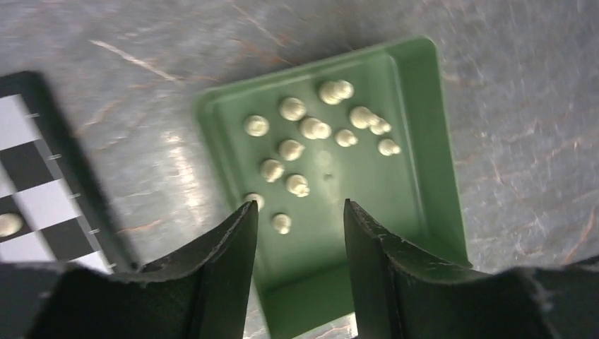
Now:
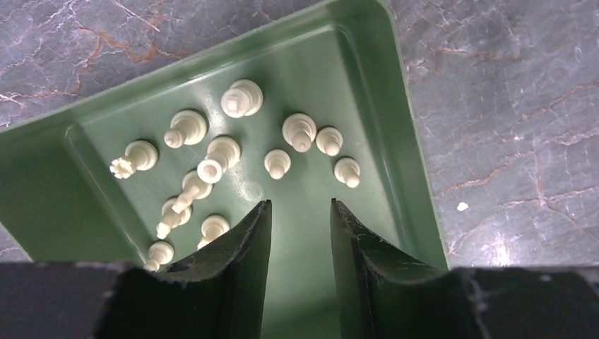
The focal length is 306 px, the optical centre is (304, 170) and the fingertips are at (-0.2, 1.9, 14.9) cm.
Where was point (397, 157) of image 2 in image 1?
[420, 143]
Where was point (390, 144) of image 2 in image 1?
[415, 133]
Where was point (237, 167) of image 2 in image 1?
[317, 138]
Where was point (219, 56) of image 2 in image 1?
[319, 66]
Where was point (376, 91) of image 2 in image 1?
[408, 97]
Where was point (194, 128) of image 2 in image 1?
[295, 110]
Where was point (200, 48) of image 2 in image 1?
[307, 60]
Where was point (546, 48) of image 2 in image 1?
[496, 82]
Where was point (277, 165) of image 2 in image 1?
[345, 138]
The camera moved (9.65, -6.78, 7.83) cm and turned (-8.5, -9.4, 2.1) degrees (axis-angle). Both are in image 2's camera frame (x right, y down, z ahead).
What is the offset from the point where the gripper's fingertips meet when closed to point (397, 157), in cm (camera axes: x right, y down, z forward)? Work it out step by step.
In image 1: (420, 143)
Lens distortion: small
With the camera's turn undone = (420, 143) rotated by (8.5, 9.4, -2.1) degrees = (484, 86)
Parallax in x = 484 - 397 = 87 px
Pixels from centre = 484 - 304 = 180 px
Depth = (focal length × move right - pixels from centre × move ahead) / parallax = (306 × 9.65 - 180 × 7.83) / 87 = (2952.9 - 1409.4) / 87 = 1543.5 / 87 = 17.7 cm
Right of the camera = (x - centre x) × depth / focal length = (397 - 304) × 17.7 / 306 = 5.4 cm
Down from the camera = (y - centre y) × depth / focal length = (157 - 170) × 17.7 / 306 = -0.8 cm
From the fingertips = (right, down, depth) - fingertips = (5.4, -0.8, 17.7) - (-0.2, 1.9, 14.9) = (5.6, -2.7, 2.8) cm
Between the fingers? no
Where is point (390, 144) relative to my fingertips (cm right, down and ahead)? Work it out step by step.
In image 1: (415, 133)
Lens distortion: small
With the camera's turn undone = (415, 133) rotated by (8.5, 9.4, -2.1) degrees = (478, 75)
Parallax in x = 478 - 390 = 88 px
Pixels from centre = 478 - 304 = 174 px
Depth = (focal length × move right - pixels from centre × move ahead) / parallax = (306 × 9.65 - 174 × 7.83) / 88 = (2952.9 - 1362.42) / 88 = 1590.48 / 88 = 18.1 cm
Right of the camera = (x - centre x) × depth / focal length = (390 - 304) × 18.1 / 306 = 5.1 cm
Down from the camera = (y - centre y) × depth / focal length = (144 - 170) × 18.1 / 306 = -1.5 cm
From the fingertips = (right, down, depth) - fingertips = (5.1, -1.5, 18.1) - (-0.2, 1.9, 14.9) = (5.3, -3.4, 3.2) cm
Between the fingers? no
